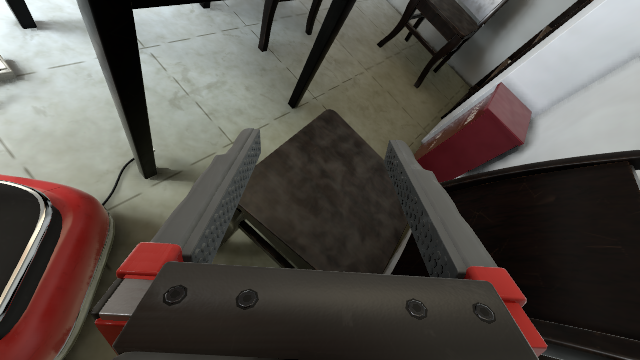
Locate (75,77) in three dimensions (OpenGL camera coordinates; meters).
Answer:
(-0.942, 0.395, -0.994)

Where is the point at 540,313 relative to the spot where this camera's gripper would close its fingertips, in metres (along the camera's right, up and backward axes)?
(0.304, -0.207, -0.192)

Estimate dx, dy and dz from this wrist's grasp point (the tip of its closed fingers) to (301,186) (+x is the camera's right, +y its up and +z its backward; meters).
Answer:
(-0.050, -0.038, -0.491)

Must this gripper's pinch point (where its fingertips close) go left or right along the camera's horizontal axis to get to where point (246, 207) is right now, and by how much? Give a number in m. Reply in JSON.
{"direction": "left", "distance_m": 0.166}

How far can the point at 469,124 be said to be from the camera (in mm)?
1175

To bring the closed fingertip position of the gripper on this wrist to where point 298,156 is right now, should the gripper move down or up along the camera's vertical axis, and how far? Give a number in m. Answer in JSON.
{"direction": "up", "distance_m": 0.041}

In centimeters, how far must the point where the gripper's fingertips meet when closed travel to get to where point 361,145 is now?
67.1

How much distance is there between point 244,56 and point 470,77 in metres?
2.15

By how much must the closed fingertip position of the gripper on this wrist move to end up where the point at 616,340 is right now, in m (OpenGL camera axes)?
(0.329, -0.201, -0.122)

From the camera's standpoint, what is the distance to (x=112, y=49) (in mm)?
484

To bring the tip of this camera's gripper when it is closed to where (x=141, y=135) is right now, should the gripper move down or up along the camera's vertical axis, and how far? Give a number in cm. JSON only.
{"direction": "up", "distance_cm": 10.4}

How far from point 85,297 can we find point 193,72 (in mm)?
994

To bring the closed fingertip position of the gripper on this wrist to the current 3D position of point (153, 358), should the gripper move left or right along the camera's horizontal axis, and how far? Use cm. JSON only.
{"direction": "left", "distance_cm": 3.1}

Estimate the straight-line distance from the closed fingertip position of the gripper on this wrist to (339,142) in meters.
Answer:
0.63

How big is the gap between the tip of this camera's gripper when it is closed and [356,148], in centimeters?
65.1

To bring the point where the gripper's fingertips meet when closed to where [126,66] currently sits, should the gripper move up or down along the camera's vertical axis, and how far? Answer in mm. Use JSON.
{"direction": "up", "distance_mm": 212}

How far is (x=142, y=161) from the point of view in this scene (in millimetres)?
836

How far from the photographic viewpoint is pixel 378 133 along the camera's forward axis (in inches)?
63.52

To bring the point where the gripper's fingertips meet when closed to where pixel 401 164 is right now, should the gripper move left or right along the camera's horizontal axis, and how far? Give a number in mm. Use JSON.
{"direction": "right", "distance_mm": 41}

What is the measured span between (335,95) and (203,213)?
160.7 centimetres
